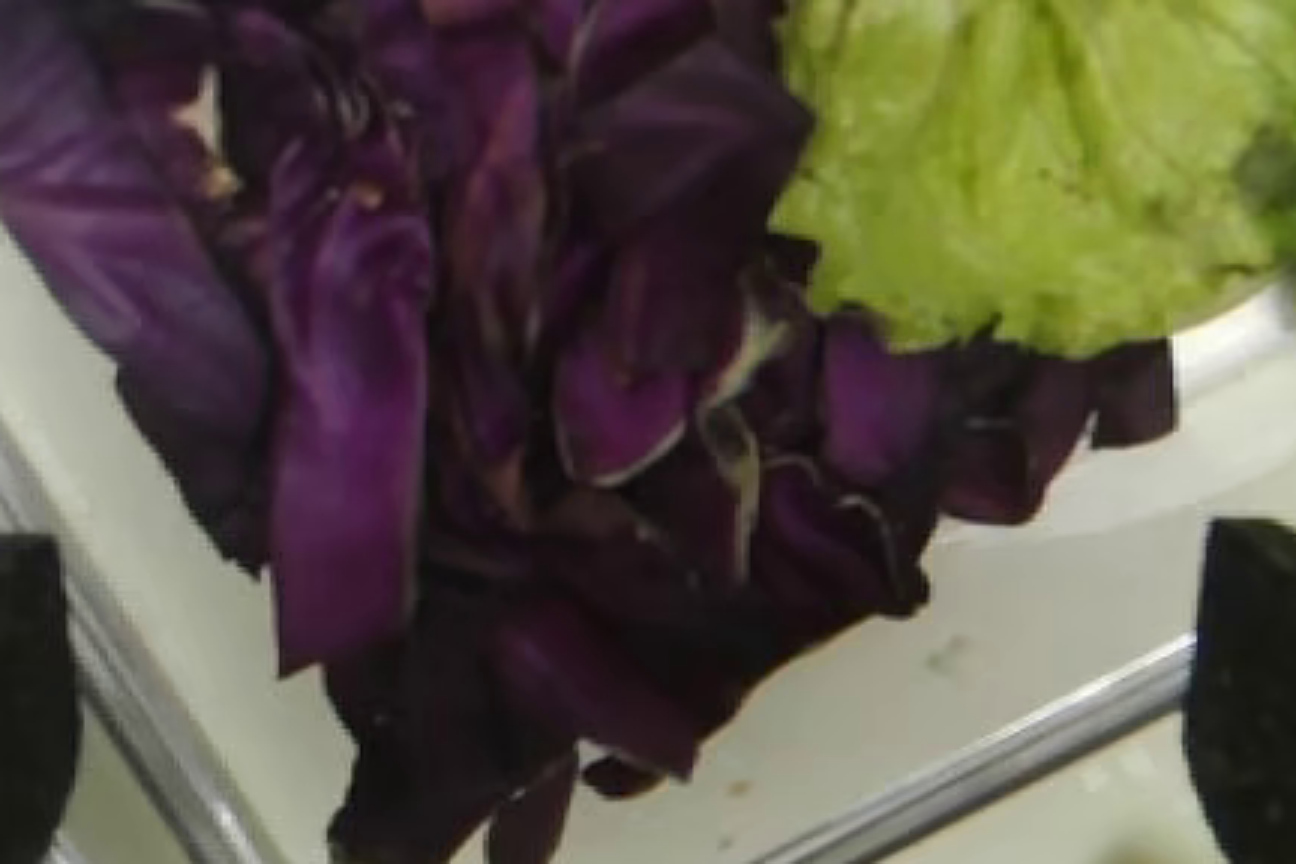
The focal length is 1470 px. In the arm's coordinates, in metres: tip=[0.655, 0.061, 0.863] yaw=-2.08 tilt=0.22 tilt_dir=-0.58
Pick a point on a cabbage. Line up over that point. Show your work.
Cabbage: pixel (475, 388)
Where the gripper would land: (623, 469)
Gap right in the image ≈ -0.017 m
Gap up in the image ≈ 0.011 m
Image right, in the arm's axes = (cos(yaw), sin(yaw)) = (cos(-2.08), sin(-2.08)) = (-0.487, -0.873)
Image up, in the arm's axes = (-sin(yaw), cos(yaw)) = (0.873, -0.487)
Move = gap right × image right + gap up × image up = -0.017 × (-0.487, -0.873) + 0.011 × (0.873, -0.487) = (0.018, 0.009) m
Target = tip + move = (0.655, 0.061) + (0.018, 0.009) = (0.673, 0.070) m
Length of the move = √(0.018² + 0.009²) = 0.02012 m
Lined up to begin with (within 0.02 m)? 0.02012 ≥ 0.02, so no
